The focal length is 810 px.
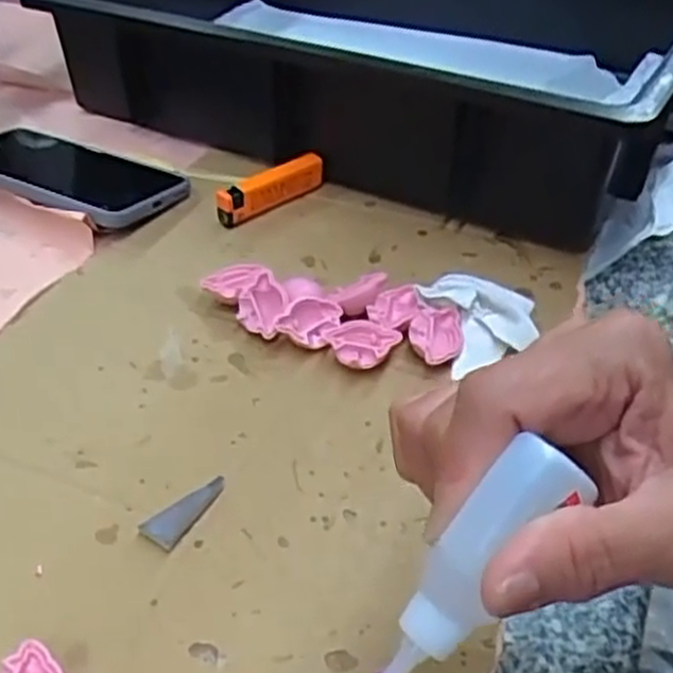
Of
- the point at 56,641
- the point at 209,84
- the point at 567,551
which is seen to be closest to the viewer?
the point at 567,551

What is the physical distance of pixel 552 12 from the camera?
2.275 feet

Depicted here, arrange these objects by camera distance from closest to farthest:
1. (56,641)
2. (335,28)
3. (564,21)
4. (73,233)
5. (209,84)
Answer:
(56,641) < (73,233) < (209,84) < (564,21) < (335,28)

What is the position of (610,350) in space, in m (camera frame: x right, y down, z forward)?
(0.072, 0.004, 0.216)

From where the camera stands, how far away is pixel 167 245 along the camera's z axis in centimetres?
48.9

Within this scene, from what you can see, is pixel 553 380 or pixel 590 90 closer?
pixel 553 380

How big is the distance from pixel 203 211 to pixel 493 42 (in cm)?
34.4

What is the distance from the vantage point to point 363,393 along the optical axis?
0.41m

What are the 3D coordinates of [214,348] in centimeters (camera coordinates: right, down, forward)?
(-6.4, 0.6, 42.6)

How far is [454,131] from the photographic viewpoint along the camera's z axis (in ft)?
1.58

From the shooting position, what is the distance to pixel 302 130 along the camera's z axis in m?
0.52

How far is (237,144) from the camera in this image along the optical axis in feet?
1.92

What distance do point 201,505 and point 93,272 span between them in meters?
0.19

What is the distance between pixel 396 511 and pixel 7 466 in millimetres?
176

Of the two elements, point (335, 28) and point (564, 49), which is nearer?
point (564, 49)

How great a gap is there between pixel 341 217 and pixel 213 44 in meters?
0.13

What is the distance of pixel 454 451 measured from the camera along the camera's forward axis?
210mm

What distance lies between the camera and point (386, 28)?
0.77m

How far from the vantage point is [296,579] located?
32.6 cm

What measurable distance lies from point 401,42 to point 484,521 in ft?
2.21

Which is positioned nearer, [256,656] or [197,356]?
[256,656]

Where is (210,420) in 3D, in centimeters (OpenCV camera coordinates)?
(-6.0, 4.1, 38.8)

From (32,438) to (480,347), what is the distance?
23.1cm
